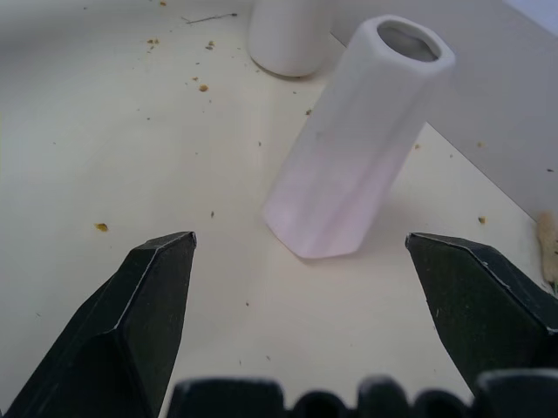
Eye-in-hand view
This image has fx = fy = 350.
[INFO] the empty vase at (357,148) max extent: 0.150m
[INFO] the empty vase at (357,148) aperture needed: 0.055m
[INFO] camera-to-empty vase at (357,148) distance: 0.169m
